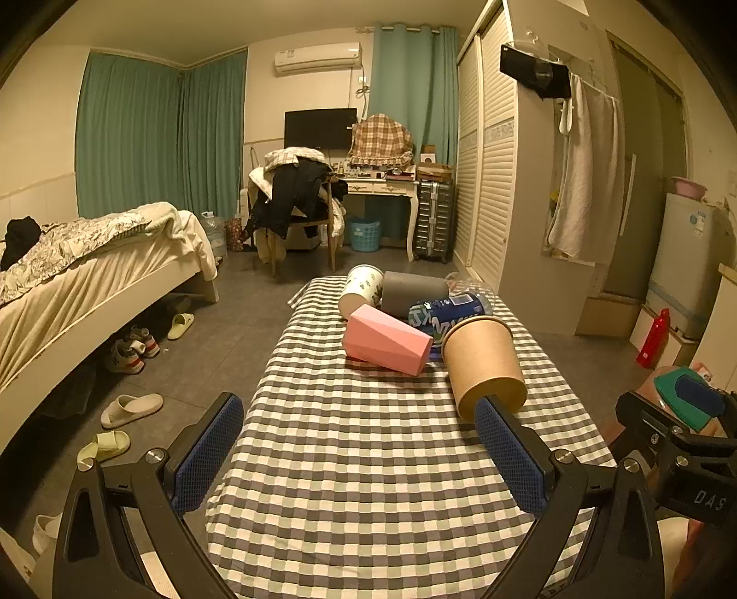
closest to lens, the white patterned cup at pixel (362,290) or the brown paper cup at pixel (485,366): brown paper cup
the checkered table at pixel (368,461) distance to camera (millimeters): 227
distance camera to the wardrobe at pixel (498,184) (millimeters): 1402
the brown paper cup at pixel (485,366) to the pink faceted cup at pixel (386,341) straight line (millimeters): 117
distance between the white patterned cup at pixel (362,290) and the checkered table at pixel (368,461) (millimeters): 257
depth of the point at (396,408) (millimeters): 287
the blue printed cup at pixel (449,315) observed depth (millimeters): 347
